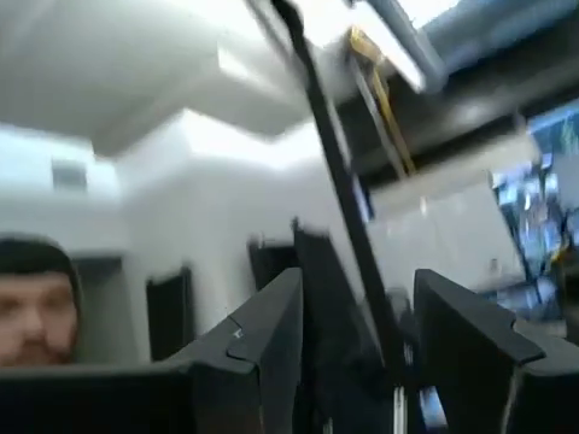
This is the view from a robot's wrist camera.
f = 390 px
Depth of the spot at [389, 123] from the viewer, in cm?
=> About 305 cm.
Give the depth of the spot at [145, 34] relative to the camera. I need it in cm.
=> About 193 cm.
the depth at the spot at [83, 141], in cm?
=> About 247 cm.
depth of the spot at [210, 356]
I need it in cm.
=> About 6 cm.
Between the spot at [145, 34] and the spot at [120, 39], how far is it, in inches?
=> About 5 in.
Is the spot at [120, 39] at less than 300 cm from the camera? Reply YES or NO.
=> YES.
